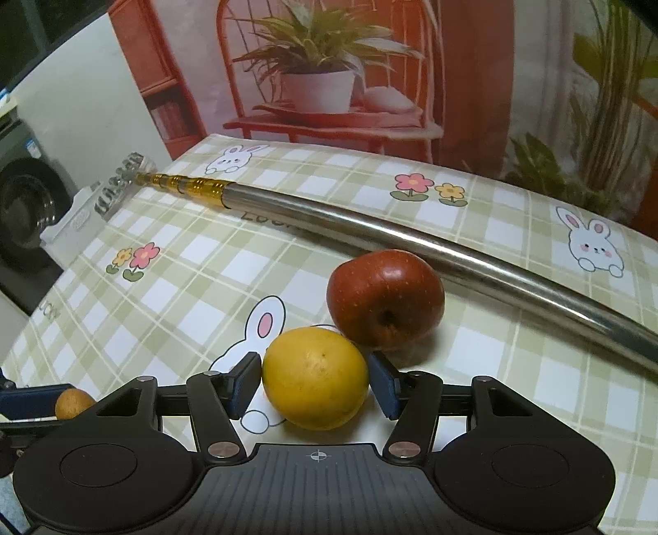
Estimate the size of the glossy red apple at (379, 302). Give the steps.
Real size ≈ 6.7 cm
Edge pixels: (333, 321), (439, 279)
Size in the image = sqrt((439 - 333)^2 + (321 - 279)^2) = 114 px
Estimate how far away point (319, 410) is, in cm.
11.8
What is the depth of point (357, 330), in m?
0.173
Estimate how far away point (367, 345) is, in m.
0.178
